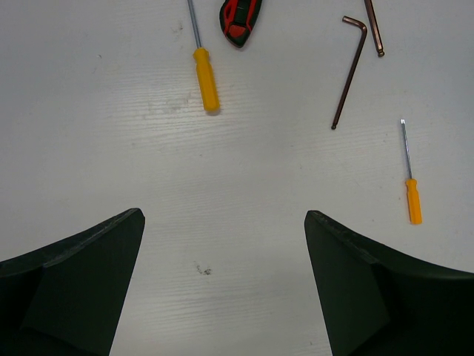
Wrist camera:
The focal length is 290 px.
[request] Is it false or true that the hex key at (350,76) lies on the side of the red-and-black handle opposite the left?
[A] true [B] false
[reply] A
[request] Which side of the red-and-black handle, left or right in the image, would need padding to protect it from a sideways knock against the hex key at (350,76)?
[A] left [B] right
[reply] B
[request] If the image is revealed gradually from the bottom up, which of the red-and-black handle or the hex key at (350,76) appears first?
[A] the red-and-black handle [B] the hex key
[reply] B
[request] Scanning this photo from bottom to top, which of the red-and-black handle or the hex key at (350,76) do you reach last?
[A] the hex key [B] the red-and-black handle
[reply] B
